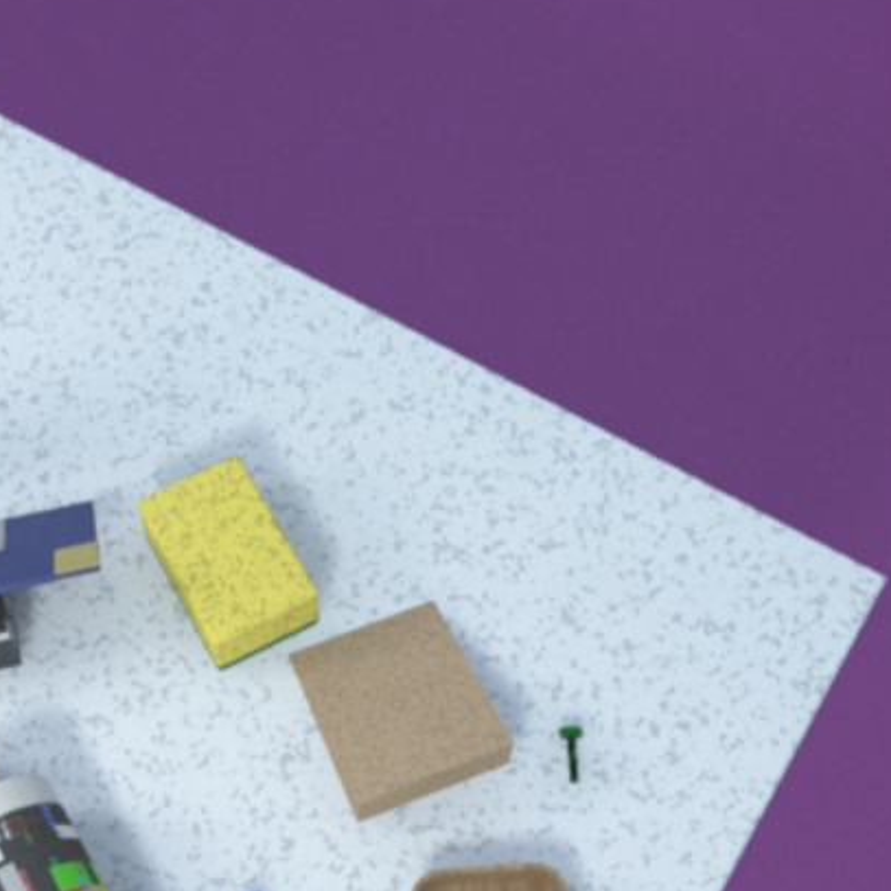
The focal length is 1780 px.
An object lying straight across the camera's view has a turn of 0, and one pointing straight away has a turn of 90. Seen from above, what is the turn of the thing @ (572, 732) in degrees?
88
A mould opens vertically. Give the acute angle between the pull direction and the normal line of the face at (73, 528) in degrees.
45
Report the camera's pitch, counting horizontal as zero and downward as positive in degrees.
62
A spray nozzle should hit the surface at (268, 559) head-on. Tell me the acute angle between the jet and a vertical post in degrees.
0
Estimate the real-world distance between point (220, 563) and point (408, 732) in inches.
5
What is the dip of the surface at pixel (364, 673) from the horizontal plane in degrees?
19
